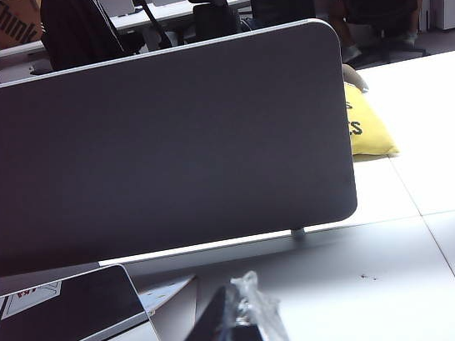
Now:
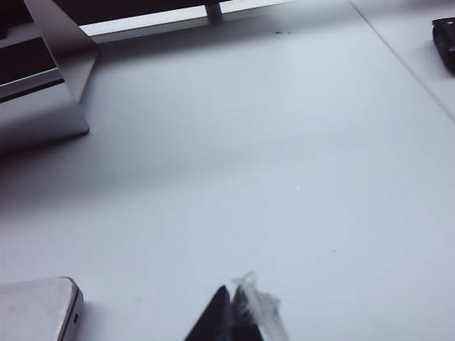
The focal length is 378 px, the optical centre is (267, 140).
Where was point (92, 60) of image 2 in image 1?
[194, 296]
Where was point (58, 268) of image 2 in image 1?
out of view
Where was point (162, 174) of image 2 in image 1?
out of view
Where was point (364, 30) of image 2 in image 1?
[450, 286]
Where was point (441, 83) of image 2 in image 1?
out of view
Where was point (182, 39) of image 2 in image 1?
[272, 271]
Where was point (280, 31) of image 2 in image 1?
[365, 274]
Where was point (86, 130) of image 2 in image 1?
out of view
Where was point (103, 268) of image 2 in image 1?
out of view
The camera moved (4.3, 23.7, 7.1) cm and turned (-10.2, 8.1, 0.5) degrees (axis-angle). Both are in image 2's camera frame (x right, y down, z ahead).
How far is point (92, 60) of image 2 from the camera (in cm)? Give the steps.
Match in image 1: (194, 296)
Lens distortion: small
With the camera's turn undone = (194, 296) rotated by (10.2, -8.1, -0.5) degrees = (143, 227)
Shift in y = 227 - 60 = 167 px
Pixels from centre = 227 - 140 = 87 px
Depth = (focal length × move down - pixels from centre × move ahead) / shift = (378 × 23.7 - 87 × 7.1) / 167 = (8958.6 - 617.7) / 167 = 8340.9 / 167 = 49.9 cm
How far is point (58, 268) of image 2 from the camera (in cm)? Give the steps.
Match in image 1: out of view, so can't triangulate
Depth by eye ≈ 25.8 cm
